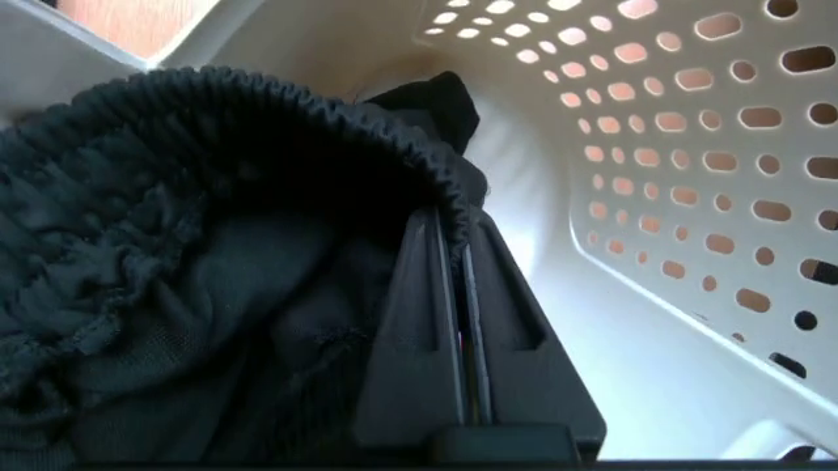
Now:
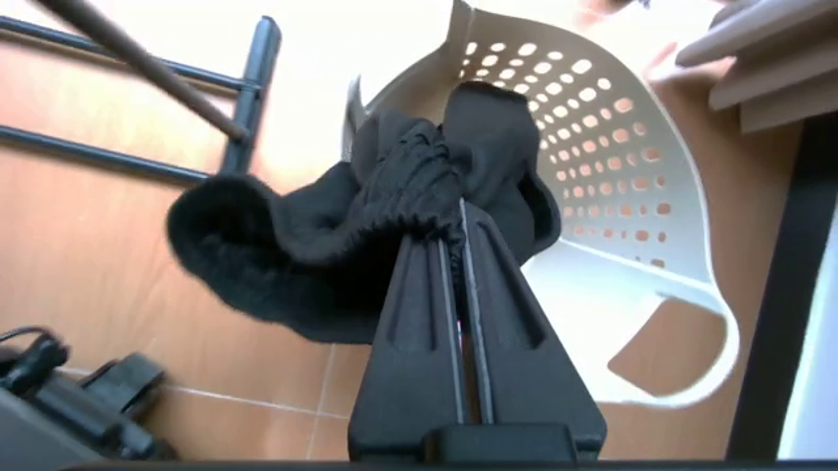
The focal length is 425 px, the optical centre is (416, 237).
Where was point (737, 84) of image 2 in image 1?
out of view
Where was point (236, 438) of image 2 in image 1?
out of view
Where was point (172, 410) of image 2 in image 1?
out of view
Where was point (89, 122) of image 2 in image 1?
out of view
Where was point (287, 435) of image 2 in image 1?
out of view
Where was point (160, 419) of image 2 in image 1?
out of view
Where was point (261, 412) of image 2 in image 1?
out of view
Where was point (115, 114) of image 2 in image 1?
out of view
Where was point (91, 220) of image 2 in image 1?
out of view
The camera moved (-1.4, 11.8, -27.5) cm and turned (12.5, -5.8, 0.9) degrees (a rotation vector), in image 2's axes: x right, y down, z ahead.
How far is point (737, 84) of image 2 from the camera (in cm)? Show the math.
In image 1: out of view, so can't triangulate
Depth: about 74.2 cm
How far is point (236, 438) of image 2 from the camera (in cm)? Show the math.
In image 1: out of view, so can't triangulate
Depth: about 69.2 cm
